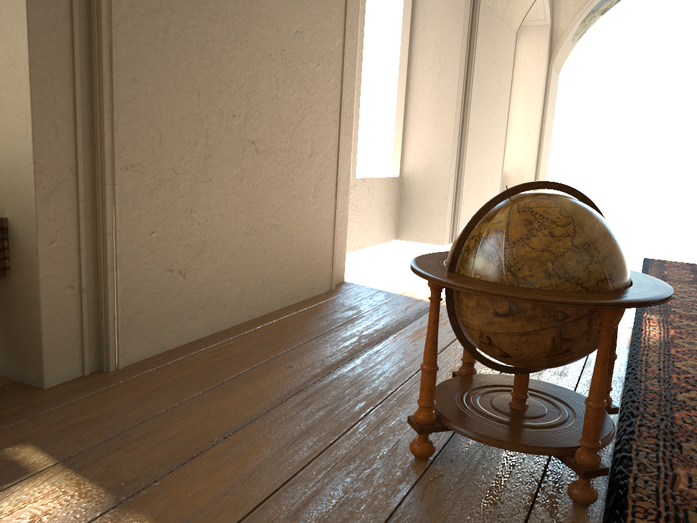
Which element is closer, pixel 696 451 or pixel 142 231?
pixel 696 451

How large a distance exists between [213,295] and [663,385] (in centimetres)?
345

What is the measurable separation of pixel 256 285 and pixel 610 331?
11.3 ft

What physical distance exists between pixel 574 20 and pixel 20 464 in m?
17.3

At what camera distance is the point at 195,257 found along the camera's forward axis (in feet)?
15.2

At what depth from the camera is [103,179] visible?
3783mm

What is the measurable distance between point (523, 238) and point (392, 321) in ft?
9.74

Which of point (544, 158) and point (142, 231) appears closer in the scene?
point (142, 231)

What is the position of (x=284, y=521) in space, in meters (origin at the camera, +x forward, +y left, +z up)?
(2.54, 0.27, -1.04)

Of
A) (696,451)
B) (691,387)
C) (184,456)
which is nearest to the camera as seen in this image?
(184,456)

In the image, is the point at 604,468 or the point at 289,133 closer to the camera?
the point at 604,468

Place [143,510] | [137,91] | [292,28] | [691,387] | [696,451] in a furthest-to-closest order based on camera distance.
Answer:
[292,28]
[691,387]
[137,91]
[696,451]
[143,510]

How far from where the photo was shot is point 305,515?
258 cm

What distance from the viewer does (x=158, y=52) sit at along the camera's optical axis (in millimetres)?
4020

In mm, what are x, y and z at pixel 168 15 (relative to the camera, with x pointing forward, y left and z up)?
(4052, 1209, 1733)

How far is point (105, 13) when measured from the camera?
142 inches

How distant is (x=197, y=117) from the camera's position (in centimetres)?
444

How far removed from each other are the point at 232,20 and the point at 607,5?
52.4 feet

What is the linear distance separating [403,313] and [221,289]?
188cm

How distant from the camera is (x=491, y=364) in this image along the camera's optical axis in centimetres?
313

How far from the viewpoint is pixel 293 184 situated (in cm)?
575

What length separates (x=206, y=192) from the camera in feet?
15.3

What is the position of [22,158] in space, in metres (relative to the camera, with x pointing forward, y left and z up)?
(3.46, 1.87, 0.66)
